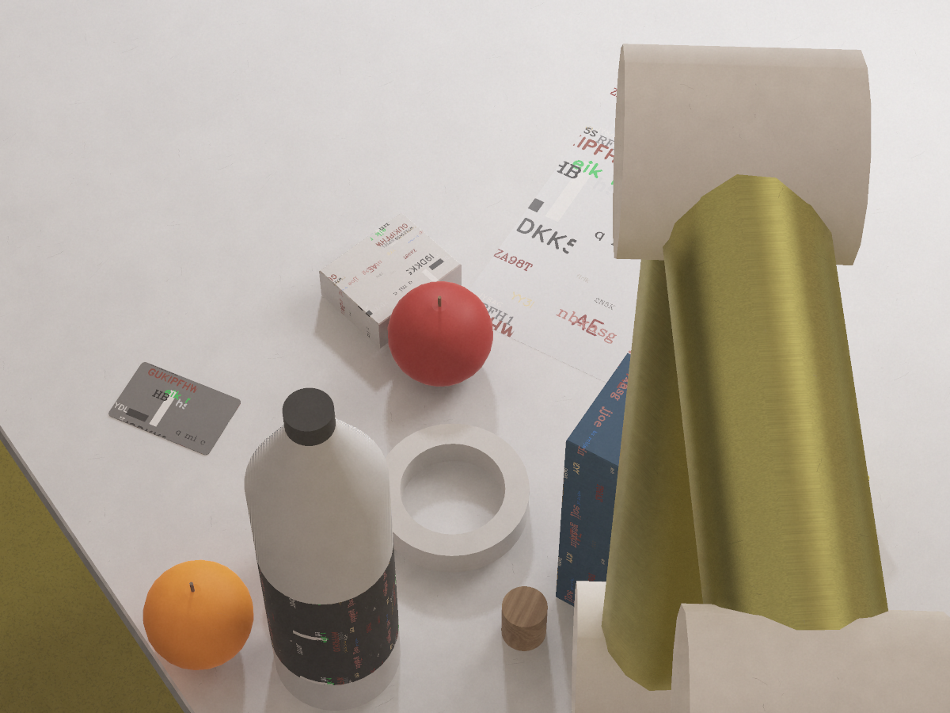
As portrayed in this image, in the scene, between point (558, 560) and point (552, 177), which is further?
point (552, 177)

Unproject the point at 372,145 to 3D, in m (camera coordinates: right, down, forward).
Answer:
(-0.084, -0.173, 1.729)

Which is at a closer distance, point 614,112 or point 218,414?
point 218,414

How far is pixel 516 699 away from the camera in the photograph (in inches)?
56.97

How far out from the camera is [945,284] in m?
1.648

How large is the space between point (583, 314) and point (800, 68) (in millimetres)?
804

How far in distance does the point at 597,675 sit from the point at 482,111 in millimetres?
669

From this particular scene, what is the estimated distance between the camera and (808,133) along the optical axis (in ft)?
2.689

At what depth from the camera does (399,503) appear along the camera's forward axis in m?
1.508

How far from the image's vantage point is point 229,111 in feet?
5.740

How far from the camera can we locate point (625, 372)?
4.426 feet

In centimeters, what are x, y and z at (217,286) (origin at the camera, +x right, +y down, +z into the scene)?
(-20.2, -5.5, 164.7)

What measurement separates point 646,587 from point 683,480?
118mm

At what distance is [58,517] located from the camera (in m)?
1.532

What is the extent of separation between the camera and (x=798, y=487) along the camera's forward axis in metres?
0.769

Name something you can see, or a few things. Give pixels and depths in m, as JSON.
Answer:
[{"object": "cylinder", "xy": [524, 618], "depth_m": 1.442}, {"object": "card", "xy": [175, 408], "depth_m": 1.582}]

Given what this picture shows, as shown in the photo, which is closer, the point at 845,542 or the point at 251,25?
the point at 845,542

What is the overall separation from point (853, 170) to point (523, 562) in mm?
731
